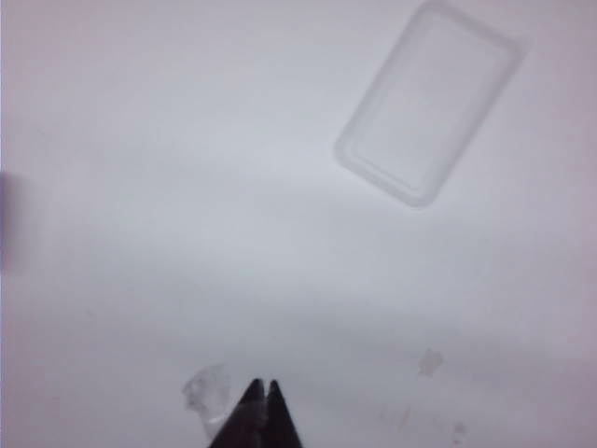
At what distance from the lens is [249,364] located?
27.6 centimetres

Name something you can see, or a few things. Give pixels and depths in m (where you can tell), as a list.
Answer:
- lid (429, 104): 0.272 m
- small whitish fleck (208, 389)

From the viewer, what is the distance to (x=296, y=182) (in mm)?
279

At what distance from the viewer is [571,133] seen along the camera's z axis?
0.26 meters

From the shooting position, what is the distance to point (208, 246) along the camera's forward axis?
0.28 metres

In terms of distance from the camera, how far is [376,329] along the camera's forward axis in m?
0.27

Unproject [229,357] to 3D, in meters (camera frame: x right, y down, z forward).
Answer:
(-0.048, 0.088, 0.278)

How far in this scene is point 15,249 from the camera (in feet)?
0.96

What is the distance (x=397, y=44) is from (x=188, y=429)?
28.4 cm

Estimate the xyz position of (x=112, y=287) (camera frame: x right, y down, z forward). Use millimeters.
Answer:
(-129, 44, 287)

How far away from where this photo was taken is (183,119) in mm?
287

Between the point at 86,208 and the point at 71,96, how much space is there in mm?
78

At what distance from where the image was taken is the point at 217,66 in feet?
0.94

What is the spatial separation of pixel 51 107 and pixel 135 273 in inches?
5.08

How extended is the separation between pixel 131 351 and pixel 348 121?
0.684 ft
